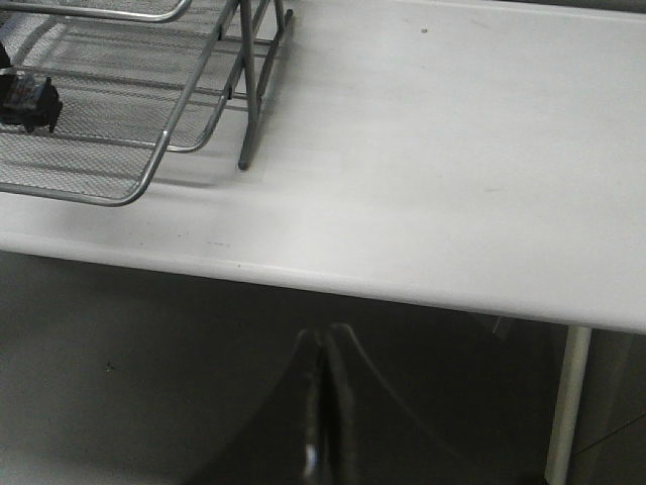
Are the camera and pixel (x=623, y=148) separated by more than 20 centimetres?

yes

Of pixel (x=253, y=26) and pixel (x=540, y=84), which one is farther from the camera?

pixel (x=540, y=84)

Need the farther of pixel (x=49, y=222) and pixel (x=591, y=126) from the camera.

pixel (x=591, y=126)

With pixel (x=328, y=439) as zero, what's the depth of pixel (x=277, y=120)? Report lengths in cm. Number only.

45.2

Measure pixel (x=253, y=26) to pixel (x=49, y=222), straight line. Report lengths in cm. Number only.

27.2

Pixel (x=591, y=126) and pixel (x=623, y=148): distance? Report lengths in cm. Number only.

3.9

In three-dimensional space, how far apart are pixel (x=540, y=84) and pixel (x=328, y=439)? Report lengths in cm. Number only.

59.5

